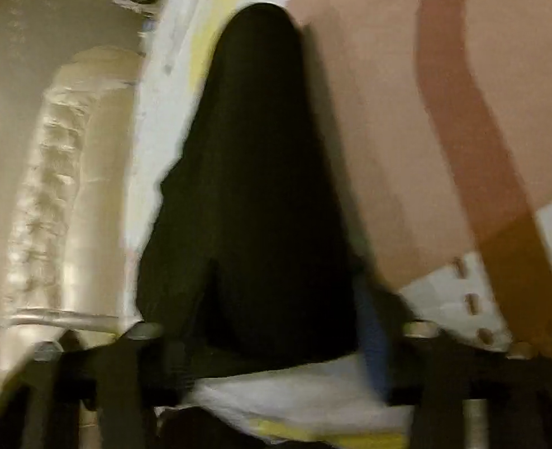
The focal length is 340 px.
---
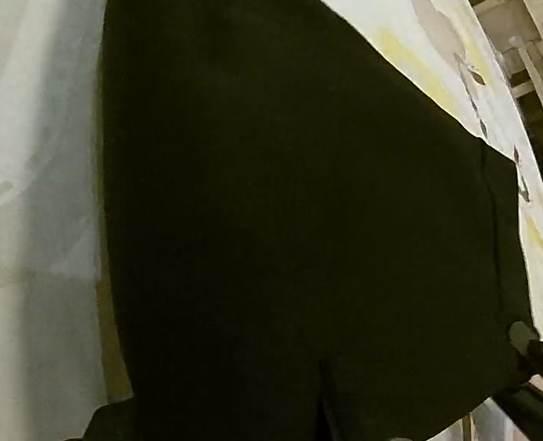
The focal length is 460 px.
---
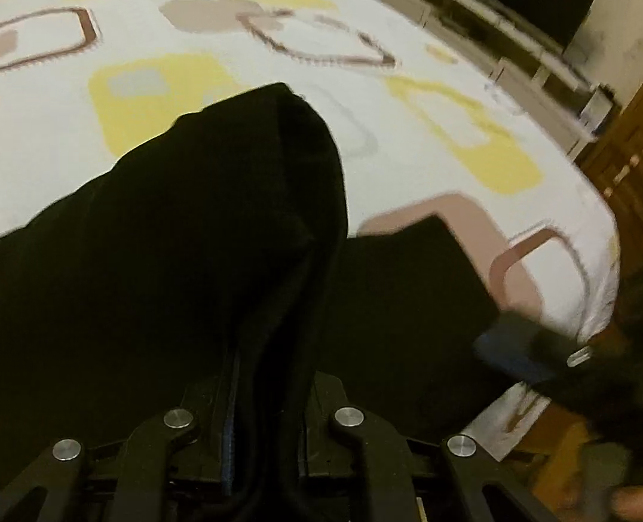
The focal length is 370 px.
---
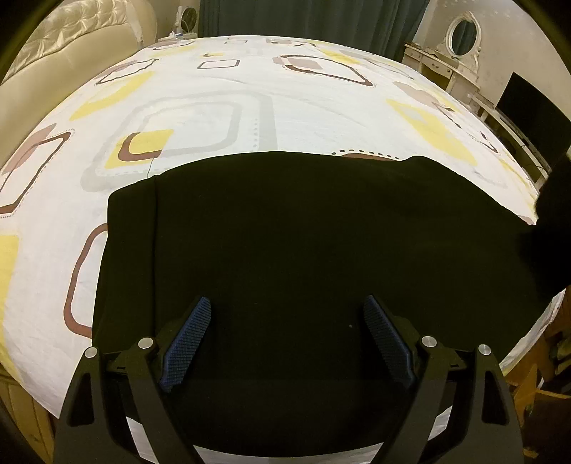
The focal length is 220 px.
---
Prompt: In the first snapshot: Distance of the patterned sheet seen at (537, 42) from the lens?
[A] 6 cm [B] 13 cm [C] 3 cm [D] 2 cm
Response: A

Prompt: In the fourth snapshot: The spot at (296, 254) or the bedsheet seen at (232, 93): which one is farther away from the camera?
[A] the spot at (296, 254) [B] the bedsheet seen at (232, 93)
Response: B

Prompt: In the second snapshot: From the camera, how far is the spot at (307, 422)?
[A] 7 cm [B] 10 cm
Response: B

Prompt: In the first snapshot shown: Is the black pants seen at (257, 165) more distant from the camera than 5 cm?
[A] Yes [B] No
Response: A

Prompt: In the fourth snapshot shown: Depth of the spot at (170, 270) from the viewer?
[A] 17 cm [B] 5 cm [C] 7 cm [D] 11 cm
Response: D

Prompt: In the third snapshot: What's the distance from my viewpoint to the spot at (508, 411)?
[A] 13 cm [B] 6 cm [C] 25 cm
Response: C

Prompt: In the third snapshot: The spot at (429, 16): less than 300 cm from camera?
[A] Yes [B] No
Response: A

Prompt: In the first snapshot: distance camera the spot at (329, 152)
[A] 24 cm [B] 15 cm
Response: B

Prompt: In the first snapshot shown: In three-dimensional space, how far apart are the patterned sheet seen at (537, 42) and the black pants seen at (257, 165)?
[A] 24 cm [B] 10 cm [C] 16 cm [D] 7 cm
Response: B

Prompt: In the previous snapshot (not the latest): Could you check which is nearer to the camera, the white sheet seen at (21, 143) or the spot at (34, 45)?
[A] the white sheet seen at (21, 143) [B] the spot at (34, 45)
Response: A

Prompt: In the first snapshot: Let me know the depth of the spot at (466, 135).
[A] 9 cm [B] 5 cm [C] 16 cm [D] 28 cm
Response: A

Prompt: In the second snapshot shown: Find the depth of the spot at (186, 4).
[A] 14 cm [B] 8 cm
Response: A

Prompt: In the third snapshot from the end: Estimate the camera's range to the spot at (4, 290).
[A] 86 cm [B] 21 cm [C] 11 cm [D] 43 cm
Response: C

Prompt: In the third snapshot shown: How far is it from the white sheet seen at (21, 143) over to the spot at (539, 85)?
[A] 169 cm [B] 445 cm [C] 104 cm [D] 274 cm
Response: A

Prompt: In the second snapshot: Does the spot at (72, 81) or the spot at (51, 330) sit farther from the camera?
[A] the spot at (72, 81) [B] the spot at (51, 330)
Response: A

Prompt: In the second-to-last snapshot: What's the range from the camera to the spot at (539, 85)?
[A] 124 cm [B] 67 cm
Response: A

